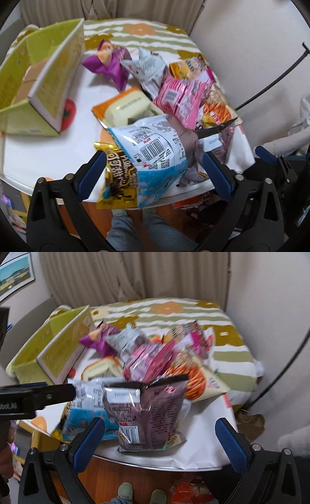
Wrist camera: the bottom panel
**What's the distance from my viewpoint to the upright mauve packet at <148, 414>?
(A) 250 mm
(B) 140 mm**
B

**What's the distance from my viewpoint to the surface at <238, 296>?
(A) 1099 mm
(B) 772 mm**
B

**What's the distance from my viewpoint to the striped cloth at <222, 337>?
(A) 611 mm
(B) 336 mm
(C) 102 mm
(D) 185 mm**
A

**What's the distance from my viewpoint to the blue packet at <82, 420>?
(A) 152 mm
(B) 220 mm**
A

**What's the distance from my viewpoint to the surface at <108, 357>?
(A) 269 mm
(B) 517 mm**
A

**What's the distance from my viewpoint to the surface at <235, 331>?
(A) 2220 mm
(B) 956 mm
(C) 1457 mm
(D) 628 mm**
D

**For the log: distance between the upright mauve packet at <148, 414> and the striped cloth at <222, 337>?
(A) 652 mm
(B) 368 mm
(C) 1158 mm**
A

